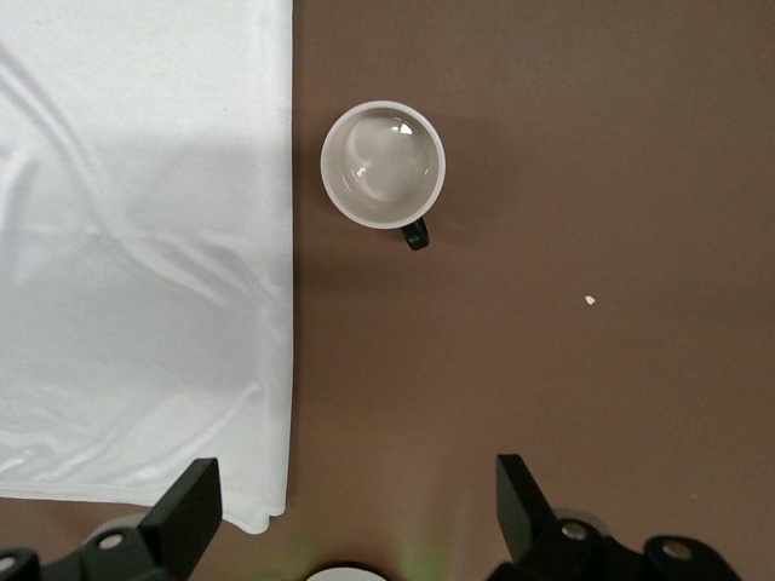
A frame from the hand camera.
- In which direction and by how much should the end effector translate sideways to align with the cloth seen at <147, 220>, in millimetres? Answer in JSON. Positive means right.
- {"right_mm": -231}
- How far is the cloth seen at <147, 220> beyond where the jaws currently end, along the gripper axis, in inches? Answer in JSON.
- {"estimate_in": 12.6}
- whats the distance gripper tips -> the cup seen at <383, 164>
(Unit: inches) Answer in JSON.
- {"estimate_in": 12.7}
